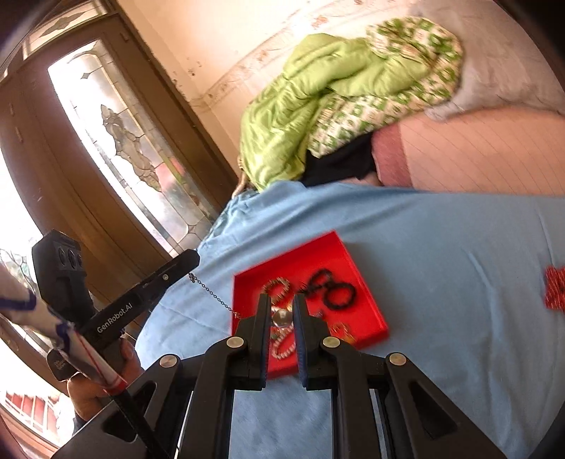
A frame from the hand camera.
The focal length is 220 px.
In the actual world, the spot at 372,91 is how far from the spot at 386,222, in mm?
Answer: 327 millimetres
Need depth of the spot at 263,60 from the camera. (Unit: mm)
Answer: 668 millimetres
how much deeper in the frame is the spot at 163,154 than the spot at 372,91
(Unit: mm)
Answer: 520 millimetres
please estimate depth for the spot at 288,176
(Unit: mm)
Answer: 667 millimetres
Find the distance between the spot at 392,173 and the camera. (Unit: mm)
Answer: 486 millimetres
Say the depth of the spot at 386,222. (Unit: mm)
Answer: 416 millimetres
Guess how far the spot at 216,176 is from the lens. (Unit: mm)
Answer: 1145 millimetres
